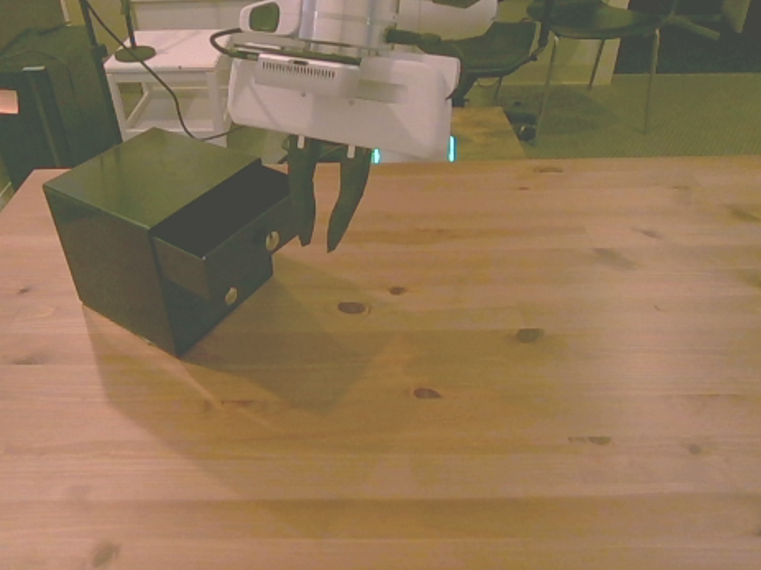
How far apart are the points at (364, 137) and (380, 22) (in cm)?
9.1
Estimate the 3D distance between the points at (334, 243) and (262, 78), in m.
0.158
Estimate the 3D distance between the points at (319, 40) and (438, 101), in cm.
10.3
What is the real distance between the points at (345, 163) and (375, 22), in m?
0.117
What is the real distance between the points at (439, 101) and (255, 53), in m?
0.166
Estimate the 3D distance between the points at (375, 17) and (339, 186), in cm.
14.2
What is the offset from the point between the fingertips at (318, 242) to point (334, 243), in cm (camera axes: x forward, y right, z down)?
-2.0, 1.4, 0.1
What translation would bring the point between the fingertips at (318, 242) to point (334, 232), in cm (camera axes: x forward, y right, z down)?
-2.2, 1.4, -1.0
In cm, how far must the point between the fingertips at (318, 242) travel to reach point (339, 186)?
6.2
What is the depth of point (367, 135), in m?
0.523
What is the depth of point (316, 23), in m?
0.499
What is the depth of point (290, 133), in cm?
56.4
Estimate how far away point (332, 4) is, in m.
0.491
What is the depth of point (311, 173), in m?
0.572
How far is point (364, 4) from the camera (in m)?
0.491
